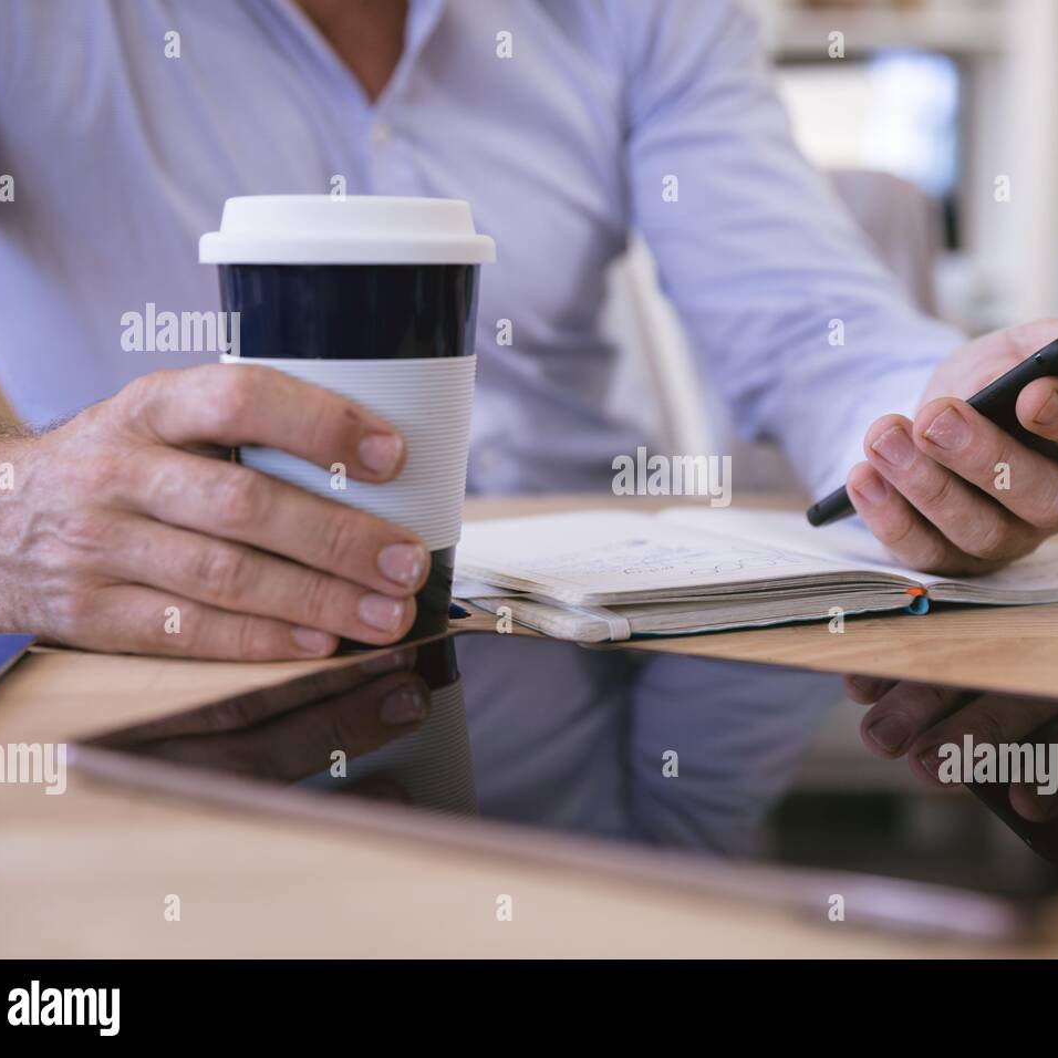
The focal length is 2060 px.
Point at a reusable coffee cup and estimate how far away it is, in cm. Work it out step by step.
Position in the image: (367, 341)
Edges: (307, 195), (445, 626)
Size in pixels = sqrt((445 - 307)**2 + (626 - 195)**2) = 453 px
Actual size ~ 13.7 cm
Distance from the camera = focal length * actual size / size in pixels = 2060 * 13.7 / 453 = 62.3 cm
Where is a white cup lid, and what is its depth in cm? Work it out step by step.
Position in the image: (344, 232)
Edges: (209, 232), (494, 244)
Size in pixels = sqrt((494 - 209)**2 + (244 - 232)**2) = 285 px
Actual size ~ 8.4 cm
Distance from the camera = focal length * actual size / size in pixels = 2060 * 8.4 / 285 = 60.7 cm
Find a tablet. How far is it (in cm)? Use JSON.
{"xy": [711, 779], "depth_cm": 54.0}
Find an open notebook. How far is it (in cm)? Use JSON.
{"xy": [747, 570], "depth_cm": 72.3}
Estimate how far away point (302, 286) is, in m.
0.614
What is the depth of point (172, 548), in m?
0.632
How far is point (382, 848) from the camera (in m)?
0.497
